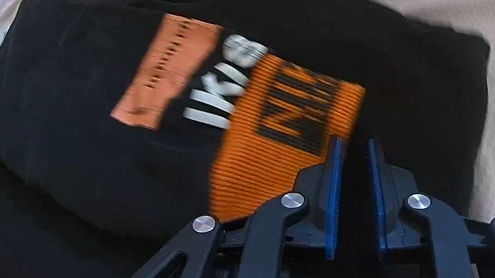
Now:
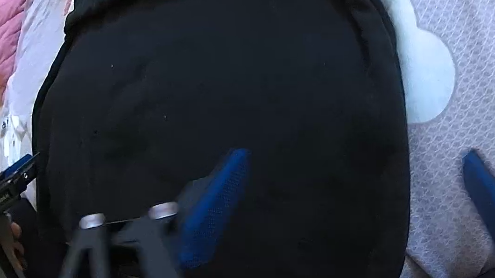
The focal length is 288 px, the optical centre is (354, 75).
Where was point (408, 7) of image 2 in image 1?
out of view
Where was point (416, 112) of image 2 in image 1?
out of view
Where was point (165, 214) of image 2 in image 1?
on the gripper
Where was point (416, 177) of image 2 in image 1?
out of view
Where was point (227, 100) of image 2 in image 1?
out of view
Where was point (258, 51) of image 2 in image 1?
out of view
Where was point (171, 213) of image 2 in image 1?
on the gripper
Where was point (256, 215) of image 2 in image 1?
out of view
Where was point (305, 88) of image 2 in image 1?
out of view
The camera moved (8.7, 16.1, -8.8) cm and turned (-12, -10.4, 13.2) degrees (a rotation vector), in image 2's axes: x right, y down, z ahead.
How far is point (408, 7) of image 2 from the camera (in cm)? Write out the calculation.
Same point in image 1: out of view, so can't triangulate
Estimated depth ~ 16.0 cm
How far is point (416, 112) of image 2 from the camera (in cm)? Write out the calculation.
Same point in image 1: out of view, so can't triangulate
Estimated depth ~ 14.1 cm
